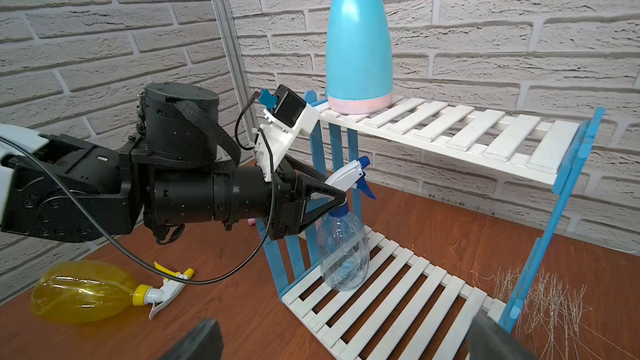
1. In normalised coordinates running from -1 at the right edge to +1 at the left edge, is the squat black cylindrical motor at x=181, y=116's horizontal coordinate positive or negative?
positive
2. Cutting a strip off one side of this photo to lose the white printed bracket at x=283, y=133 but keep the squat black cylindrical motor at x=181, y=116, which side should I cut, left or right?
right
